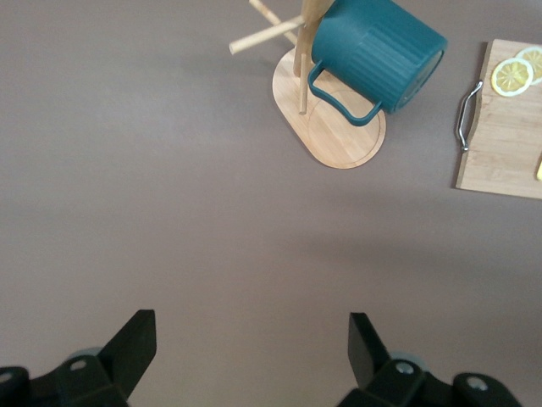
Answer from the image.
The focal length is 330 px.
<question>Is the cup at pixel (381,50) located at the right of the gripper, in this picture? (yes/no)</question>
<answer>yes</answer>
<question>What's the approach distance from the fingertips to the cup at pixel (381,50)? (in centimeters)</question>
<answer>Estimated 13.2 cm.</answer>
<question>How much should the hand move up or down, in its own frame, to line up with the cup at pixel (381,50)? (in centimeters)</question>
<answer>The gripper should go 18.6 cm up.</answer>
